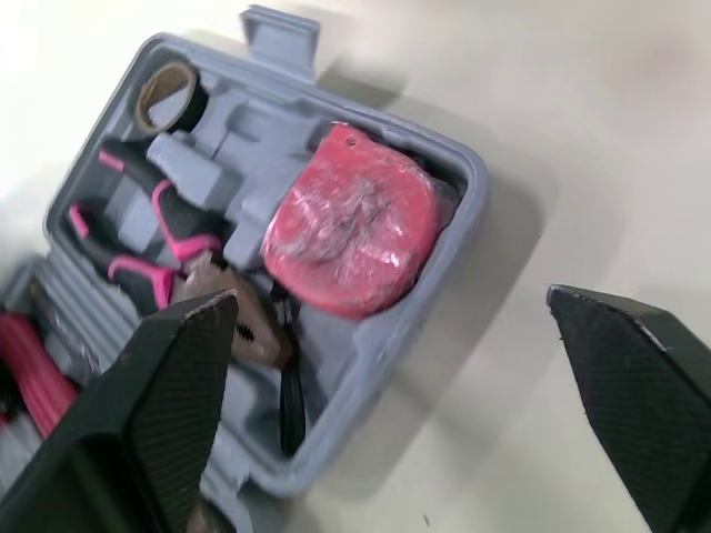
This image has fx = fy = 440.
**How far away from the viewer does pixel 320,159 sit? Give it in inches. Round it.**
I'd say 6 in.

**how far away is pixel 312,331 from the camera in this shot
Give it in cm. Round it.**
It's roughly 15 cm from the lens.

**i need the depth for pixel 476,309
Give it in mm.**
131 mm from the camera.

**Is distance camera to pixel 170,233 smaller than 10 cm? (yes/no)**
no

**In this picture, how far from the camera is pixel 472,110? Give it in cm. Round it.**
14 cm from the camera.

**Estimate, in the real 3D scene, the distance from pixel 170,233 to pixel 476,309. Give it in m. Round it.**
That's roughly 0.13 m.

